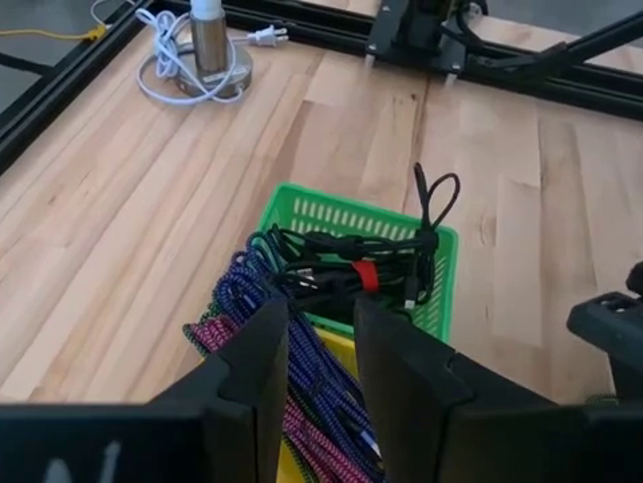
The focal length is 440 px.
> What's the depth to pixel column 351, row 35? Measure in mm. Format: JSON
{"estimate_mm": 591}
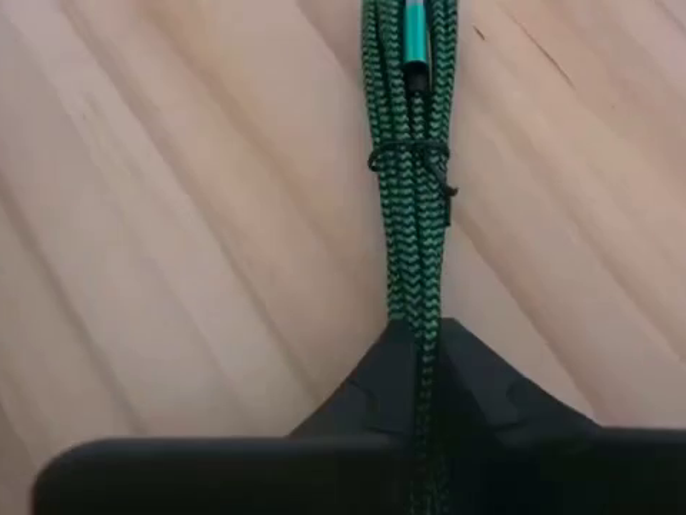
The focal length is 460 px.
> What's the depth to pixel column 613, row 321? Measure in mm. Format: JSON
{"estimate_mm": 115}
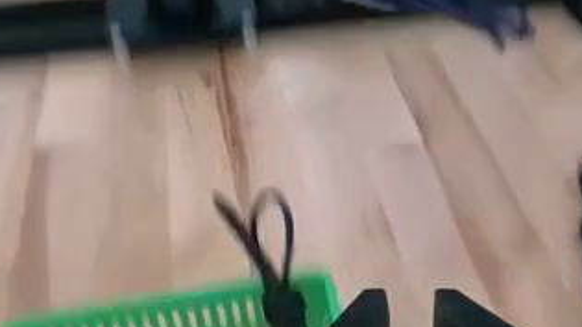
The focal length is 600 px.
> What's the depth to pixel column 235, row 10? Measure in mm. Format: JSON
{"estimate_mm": 530}
